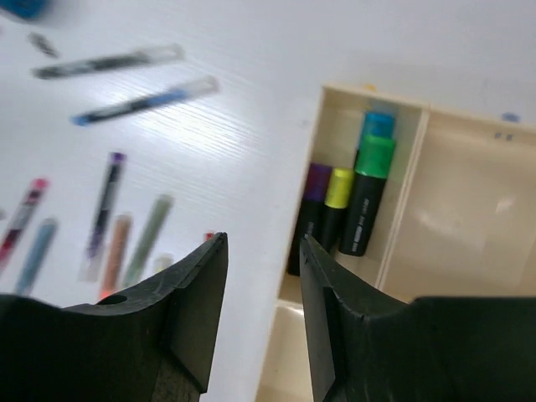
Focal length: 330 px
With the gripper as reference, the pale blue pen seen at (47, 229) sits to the left.
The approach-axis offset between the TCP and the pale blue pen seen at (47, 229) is eleven centimetres.
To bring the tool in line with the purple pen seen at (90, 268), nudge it left.
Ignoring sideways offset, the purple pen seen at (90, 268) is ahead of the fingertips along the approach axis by eight centimetres.
